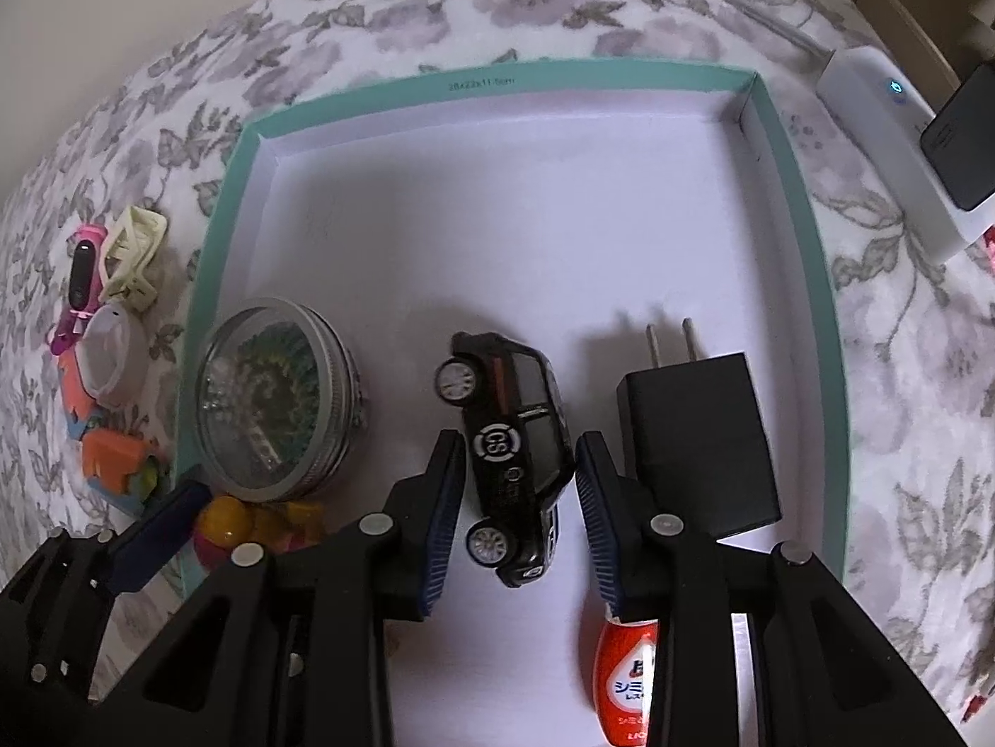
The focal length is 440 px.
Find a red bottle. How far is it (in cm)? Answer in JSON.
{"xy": [625, 680], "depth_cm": 9.7}
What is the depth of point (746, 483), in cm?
10.2
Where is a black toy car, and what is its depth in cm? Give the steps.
Position in the image: (512, 453)
Edge pixels: (471, 462), (570, 443)
Size in pixels = sqrt((570 - 471)**2 + (462 - 443)**2) = 101 px
Real size ~ 2.6 cm
Depth = focal length * real size / size in pixels = 440 * 2.6 / 101 = 11.3 cm
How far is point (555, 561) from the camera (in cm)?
12.8
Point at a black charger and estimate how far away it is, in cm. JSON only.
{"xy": [700, 439], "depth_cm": 10.7}
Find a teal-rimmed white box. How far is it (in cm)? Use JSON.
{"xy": [222, 226], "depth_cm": 15.3}
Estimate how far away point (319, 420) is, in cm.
11.5
